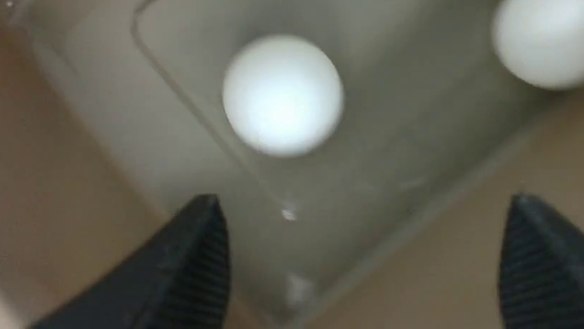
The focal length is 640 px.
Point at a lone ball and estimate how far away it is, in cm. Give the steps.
Position in the image: (282, 93)
Edges: (239, 52), (325, 139)
Apparent size = sqrt((325 - 239)^2 + (139 - 52)^2) = 122 px
Actual size ≈ 4.0 cm
Depth = focal length * actual size / apparent size = 640 * 4.0 / 122 = 21.0 cm
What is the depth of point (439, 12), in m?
0.239
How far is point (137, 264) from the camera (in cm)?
8.9
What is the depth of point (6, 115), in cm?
19.6
